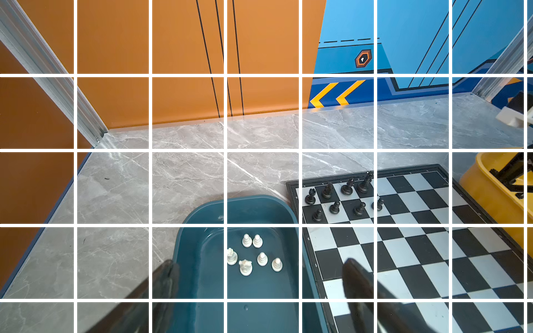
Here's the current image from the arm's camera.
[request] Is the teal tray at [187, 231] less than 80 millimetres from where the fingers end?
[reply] No
